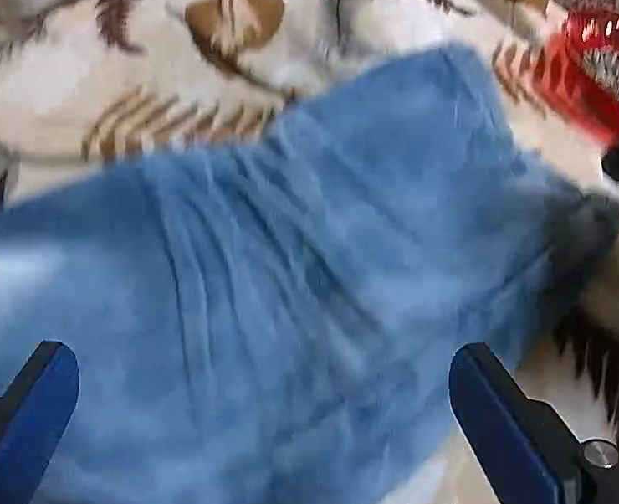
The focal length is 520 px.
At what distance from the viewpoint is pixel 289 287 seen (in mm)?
216

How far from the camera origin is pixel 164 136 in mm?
321

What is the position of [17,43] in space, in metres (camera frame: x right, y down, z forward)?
(-0.267, -0.190, 0.391)

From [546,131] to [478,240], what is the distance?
0.167 meters

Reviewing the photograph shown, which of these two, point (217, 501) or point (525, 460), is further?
point (217, 501)

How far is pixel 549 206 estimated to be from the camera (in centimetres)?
24.8

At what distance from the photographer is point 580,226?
0.241 metres

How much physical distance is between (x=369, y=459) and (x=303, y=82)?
24.6 centimetres

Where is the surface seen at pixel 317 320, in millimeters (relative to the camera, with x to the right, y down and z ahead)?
(3, 28, 209)

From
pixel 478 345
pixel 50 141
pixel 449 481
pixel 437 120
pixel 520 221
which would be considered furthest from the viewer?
pixel 50 141

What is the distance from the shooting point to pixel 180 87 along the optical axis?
1.171 ft

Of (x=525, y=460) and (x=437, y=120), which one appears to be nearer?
(x=525, y=460)

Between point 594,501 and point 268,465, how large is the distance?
13.0cm

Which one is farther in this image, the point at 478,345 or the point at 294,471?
the point at 294,471

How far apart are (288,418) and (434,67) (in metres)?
0.206

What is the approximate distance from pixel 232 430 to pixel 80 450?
57mm

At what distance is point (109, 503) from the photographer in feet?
0.503

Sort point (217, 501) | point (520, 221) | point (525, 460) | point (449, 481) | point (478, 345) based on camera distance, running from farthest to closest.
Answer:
point (520, 221) > point (449, 481) > point (217, 501) > point (478, 345) > point (525, 460)

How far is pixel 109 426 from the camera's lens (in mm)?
175

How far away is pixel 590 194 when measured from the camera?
253 mm

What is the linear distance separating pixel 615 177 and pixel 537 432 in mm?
147

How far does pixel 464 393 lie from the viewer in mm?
111

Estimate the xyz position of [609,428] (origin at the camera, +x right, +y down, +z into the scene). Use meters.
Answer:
(0.149, 0.089, 0.212)
